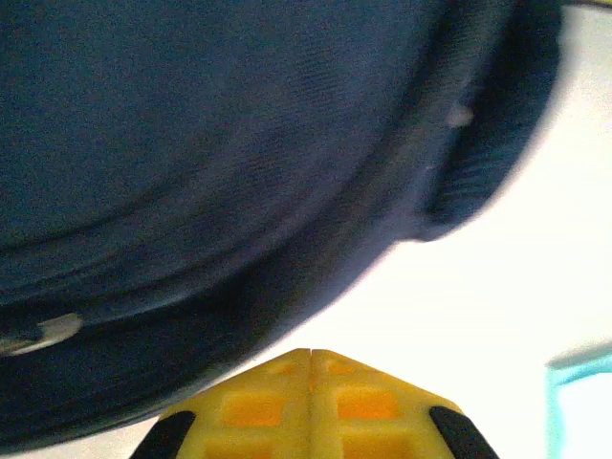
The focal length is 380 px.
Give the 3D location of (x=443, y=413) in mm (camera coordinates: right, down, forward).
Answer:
(23, 30, 62)

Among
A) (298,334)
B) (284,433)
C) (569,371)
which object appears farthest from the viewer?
(569,371)

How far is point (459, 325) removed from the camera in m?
0.180

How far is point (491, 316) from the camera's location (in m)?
0.187

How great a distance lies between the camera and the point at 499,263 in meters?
0.187

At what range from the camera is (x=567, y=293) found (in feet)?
0.677

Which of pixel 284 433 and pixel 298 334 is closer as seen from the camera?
pixel 284 433

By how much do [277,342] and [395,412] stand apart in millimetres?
86

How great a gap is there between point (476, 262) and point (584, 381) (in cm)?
11.1

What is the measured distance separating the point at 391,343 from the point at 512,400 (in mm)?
86

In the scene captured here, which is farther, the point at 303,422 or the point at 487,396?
the point at 487,396

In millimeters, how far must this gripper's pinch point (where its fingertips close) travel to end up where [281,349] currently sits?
58

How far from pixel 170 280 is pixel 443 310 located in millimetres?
124

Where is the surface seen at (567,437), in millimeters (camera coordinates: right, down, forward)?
(149, 119, 212)

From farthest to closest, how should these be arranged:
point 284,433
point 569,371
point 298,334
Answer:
1. point 569,371
2. point 298,334
3. point 284,433

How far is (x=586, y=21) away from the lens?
19.6cm

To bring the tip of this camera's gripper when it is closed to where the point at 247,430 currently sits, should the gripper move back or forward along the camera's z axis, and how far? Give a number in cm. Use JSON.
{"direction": "back", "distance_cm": 3.5}

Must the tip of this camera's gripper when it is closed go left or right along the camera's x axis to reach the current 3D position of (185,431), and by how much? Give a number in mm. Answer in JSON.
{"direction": "left", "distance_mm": 20}

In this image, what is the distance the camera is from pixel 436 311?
175 millimetres

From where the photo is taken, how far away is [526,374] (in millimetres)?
200

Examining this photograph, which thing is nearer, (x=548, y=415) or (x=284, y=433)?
(x=284, y=433)

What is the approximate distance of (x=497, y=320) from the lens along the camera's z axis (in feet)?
0.621

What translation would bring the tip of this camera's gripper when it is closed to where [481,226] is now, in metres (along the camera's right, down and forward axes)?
(0.083, -0.036, 0.088)

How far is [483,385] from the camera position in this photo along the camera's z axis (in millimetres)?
189

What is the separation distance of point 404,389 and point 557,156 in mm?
184

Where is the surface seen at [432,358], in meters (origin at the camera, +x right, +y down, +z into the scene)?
(0.059, 0.061, 0.176)
